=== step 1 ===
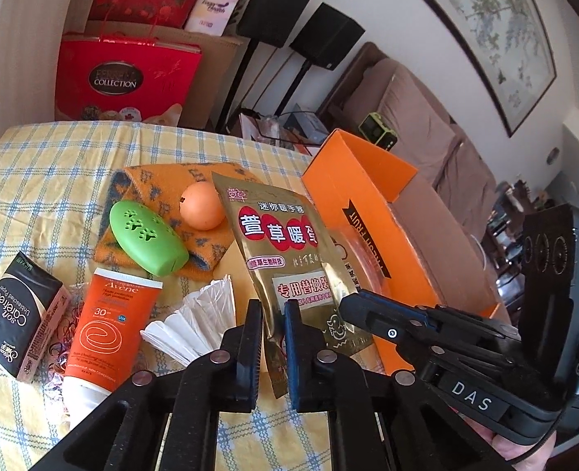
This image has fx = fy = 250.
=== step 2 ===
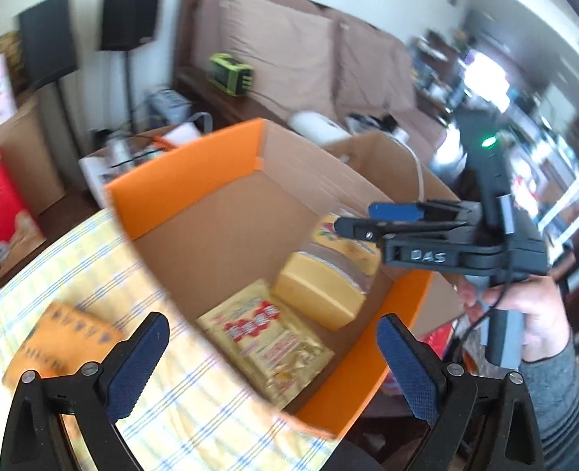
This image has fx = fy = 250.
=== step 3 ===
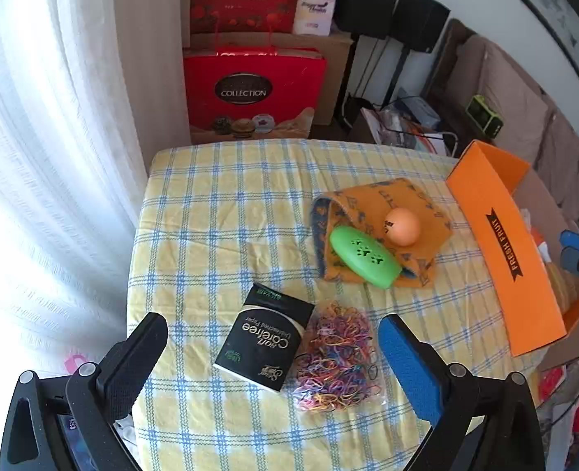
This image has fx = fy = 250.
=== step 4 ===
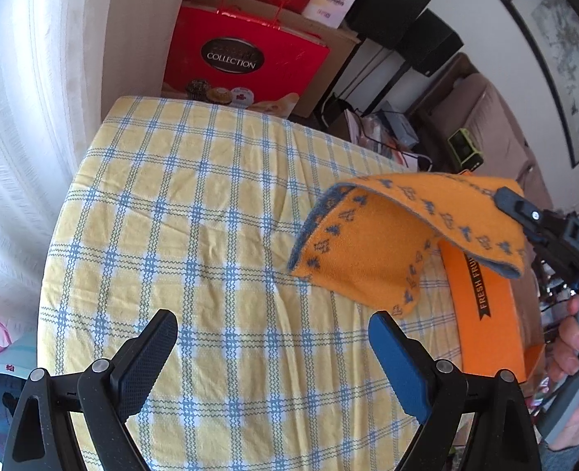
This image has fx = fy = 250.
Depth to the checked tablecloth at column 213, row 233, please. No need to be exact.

about 7 inches

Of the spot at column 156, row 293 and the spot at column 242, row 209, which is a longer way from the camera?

the spot at column 242, row 209

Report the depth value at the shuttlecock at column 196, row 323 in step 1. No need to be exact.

about 5 inches

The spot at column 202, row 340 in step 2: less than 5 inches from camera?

no

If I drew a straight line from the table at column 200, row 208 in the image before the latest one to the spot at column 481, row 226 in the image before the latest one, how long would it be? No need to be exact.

about 14 inches

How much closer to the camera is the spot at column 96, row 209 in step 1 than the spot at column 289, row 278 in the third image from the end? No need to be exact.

3 inches

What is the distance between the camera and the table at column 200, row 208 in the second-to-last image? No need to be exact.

about 10 inches

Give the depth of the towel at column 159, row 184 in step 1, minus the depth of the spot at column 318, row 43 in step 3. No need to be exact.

-10 inches

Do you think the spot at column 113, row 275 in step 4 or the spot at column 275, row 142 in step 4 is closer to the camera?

the spot at column 113, row 275 in step 4

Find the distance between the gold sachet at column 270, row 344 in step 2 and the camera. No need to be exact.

about 9 inches

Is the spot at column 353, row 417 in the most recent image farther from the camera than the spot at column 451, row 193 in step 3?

no

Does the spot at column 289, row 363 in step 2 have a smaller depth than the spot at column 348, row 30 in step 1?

yes

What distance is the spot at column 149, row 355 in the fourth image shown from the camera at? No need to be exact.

about 3 inches

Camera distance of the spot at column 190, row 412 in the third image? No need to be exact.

about 6 inches

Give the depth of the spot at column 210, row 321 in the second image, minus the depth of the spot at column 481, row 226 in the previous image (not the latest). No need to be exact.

-2 inches

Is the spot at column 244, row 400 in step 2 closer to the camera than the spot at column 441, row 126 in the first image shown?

yes

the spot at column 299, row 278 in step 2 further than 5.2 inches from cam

yes

